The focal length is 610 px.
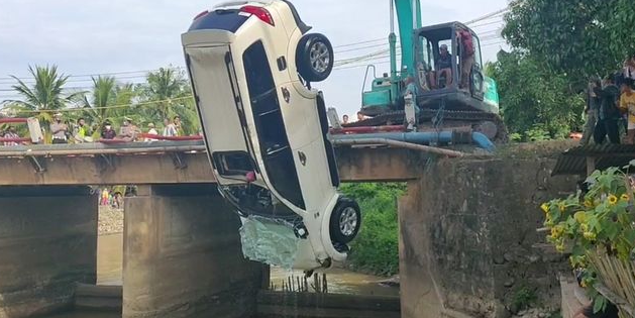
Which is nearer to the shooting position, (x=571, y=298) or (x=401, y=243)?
(x=571, y=298)

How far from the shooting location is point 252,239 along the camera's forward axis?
1072 centimetres

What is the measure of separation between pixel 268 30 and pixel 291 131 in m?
1.65

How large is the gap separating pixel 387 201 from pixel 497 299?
1786 centimetres

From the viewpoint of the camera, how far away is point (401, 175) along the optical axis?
40.6 feet

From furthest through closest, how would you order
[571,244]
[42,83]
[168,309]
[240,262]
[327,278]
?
1. [42,83]
2. [327,278]
3. [240,262]
4. [168,309]
5. [571,244]

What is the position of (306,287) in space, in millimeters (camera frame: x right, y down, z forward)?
(-328, 3820, 18113)

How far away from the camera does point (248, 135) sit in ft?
31.2

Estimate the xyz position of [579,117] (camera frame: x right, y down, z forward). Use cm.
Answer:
(904, -142, 2071)

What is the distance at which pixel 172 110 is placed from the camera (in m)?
38.1

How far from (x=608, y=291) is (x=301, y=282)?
56.3 ft

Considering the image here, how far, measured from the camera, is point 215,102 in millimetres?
9701

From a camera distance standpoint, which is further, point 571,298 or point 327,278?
point 327,278

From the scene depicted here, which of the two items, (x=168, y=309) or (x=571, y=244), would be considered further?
(x=168, y=309)

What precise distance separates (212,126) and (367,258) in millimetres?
16118

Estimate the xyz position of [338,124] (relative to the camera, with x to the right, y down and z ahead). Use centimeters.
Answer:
(48, -77, 1365)

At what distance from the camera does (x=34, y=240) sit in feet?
61.6

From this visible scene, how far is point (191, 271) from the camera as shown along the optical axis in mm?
15167

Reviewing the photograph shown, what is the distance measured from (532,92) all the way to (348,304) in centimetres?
908

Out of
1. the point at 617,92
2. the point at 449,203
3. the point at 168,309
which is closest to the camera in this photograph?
the point at 617,92

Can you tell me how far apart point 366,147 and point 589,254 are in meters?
9.02

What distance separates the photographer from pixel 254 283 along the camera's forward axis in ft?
58.8

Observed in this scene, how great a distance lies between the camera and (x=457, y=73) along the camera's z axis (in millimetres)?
13247
